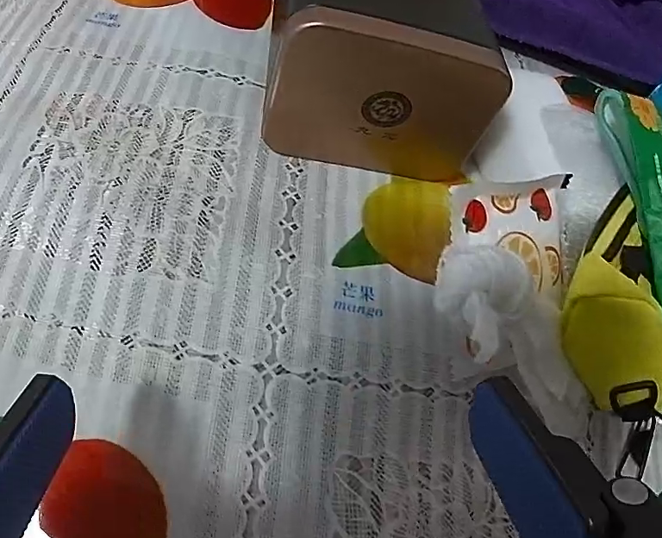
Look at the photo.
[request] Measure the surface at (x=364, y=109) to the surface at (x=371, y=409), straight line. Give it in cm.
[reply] 10.0 cm
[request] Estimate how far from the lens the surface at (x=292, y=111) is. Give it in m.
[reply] 0.179 m
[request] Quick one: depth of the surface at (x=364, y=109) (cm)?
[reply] 17.9 cm
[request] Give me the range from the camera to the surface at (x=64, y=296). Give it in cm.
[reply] 14.9 cm
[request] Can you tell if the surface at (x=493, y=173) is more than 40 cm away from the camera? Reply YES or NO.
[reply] NO
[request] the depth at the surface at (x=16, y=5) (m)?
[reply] 0.201 m
